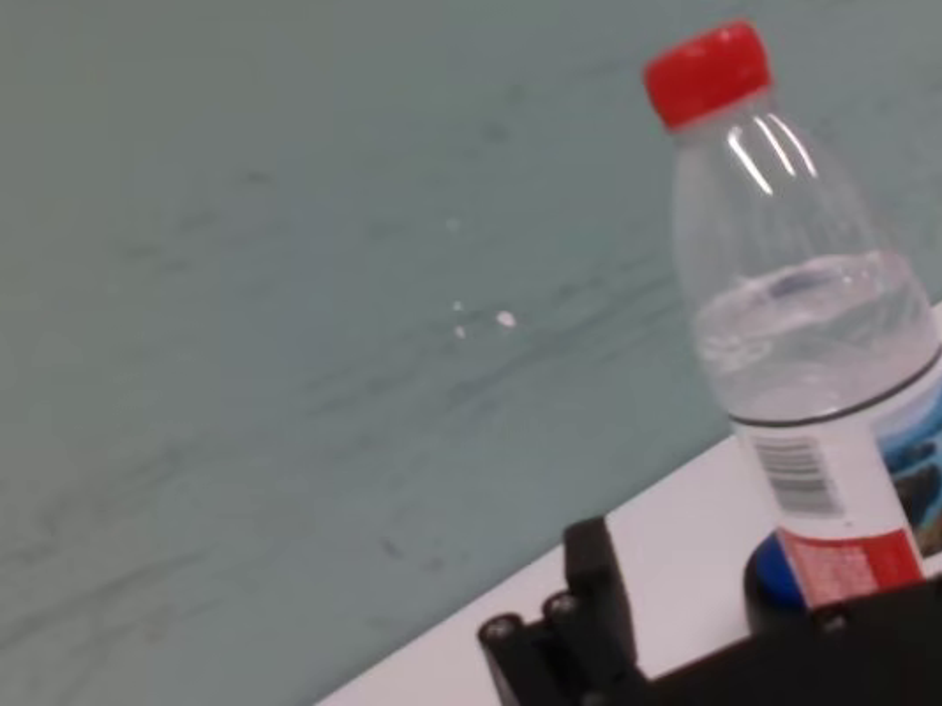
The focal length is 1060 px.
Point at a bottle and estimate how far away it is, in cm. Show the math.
Pixel: (824, 360)
Opposite edges: (699, 359), (912, 274)
Apparent size = sqrt((912 - 699)^2 + (359 - 274)^2) = 229 px
True size: about 6.2 cm
Depth = focal length * true size / apparent size = 1060 * 6.2 / 229 = 28.7 cm
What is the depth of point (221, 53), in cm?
49.5
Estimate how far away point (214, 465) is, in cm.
50.1
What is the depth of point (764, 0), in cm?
63.5
